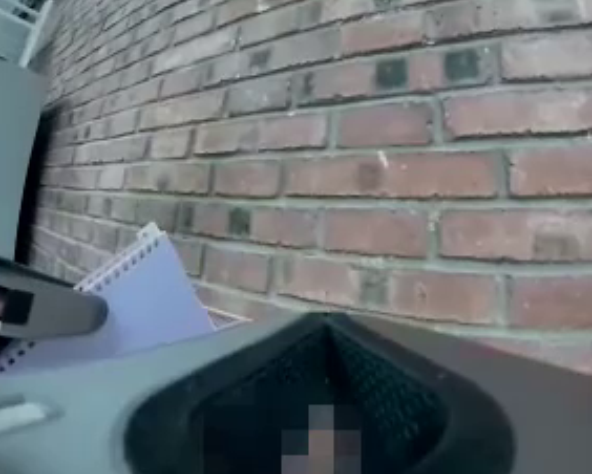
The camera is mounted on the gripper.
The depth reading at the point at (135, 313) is 228 mm.
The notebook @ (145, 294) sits 238 mm from the camera.
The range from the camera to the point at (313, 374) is 108 mm.
